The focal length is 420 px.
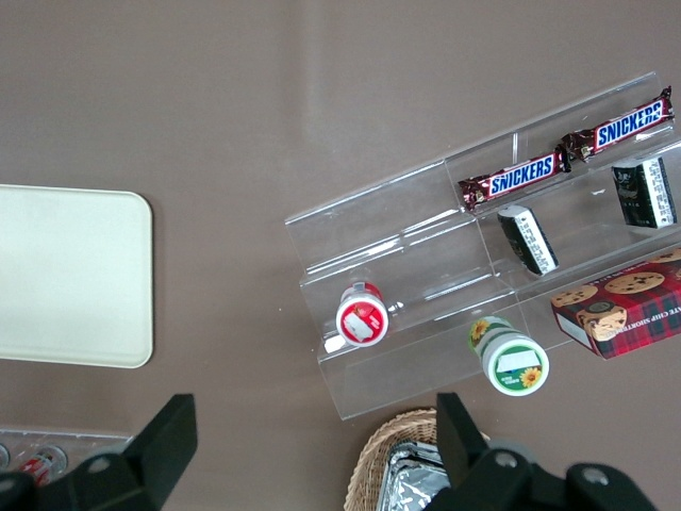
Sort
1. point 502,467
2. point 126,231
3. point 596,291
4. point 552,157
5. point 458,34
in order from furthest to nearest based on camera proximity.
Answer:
point 126,231
point 458,34
point 552,157
point 596,291
point 502,467

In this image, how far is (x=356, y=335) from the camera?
0.409m

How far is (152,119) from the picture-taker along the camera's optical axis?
0.574 m

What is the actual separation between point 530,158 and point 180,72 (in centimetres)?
46.5

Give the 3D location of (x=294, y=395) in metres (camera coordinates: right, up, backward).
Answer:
(-0.077, -0.208, -0.615)

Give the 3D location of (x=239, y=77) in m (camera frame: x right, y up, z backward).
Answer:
(-0.141, 0.231, -0.558)

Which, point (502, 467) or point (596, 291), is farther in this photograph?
point (596, 291)

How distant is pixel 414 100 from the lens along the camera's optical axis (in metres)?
0.551

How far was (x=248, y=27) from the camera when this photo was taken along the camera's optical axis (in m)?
0.547

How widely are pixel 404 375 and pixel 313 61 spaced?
1.366ft

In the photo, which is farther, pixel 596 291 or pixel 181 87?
pixel 181 87

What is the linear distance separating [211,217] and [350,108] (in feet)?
0.793

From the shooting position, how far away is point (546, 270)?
44.5 centimetres

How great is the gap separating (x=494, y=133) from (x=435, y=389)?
0.353 meters

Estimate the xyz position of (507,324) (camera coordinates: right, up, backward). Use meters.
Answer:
(0.148, -0.066, -0.391)

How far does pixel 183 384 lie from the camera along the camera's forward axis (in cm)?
62.2

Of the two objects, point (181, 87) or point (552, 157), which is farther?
point (181, 87)

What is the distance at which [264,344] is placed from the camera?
1.988 feet

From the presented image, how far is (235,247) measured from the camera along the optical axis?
589mm

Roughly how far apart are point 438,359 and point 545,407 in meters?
0.203

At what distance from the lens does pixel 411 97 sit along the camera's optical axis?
551 millimetres

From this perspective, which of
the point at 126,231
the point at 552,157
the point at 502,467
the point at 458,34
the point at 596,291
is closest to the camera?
the point at 502,467

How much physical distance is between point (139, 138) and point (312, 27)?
0.903 ft
